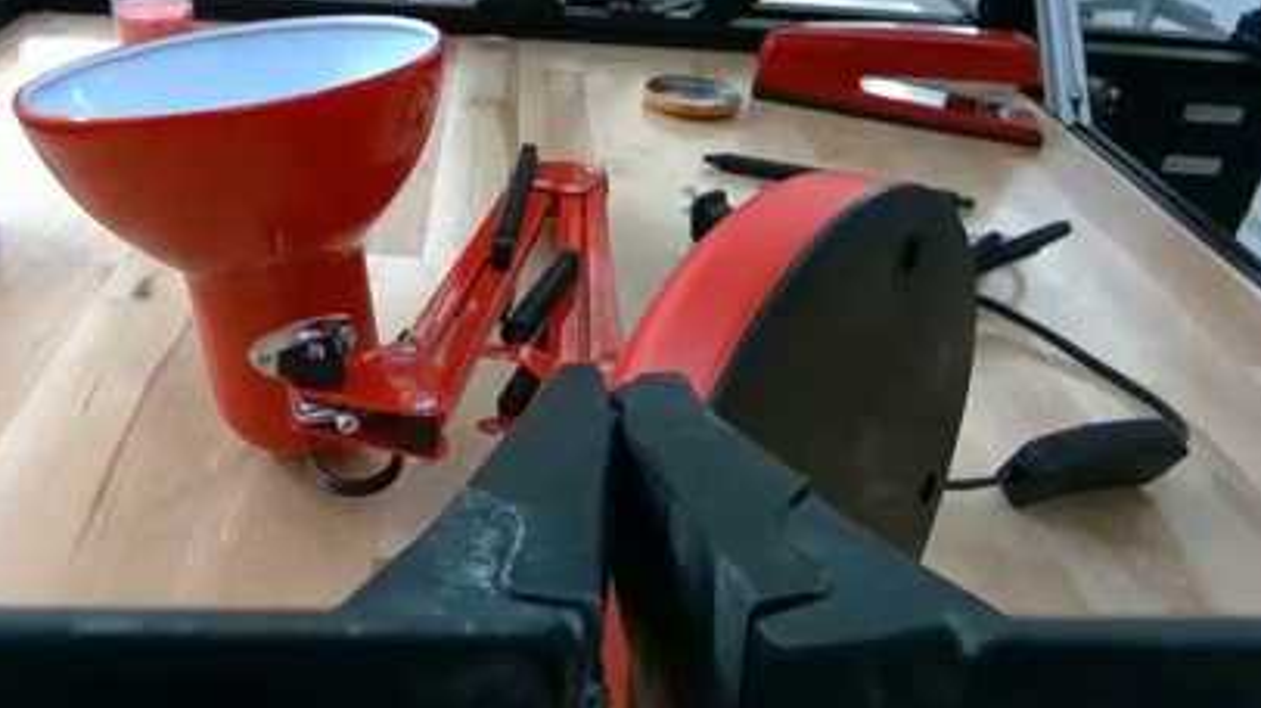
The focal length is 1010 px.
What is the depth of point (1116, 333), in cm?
44.2
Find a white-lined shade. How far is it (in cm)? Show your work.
Pixel: (271, 60)
Opposite edges: (22, 97), (437, 38)
Size in the image = sqrt((437 - 22)^2 + (97 - 38)^2) = 419 px
Real size ≈ 11.3 cm
Depth = focal length * real size / size in the image = 1010 * 11.3 / 419 = 27.2 cm
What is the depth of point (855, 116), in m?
0.67
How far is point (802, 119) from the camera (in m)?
0.65
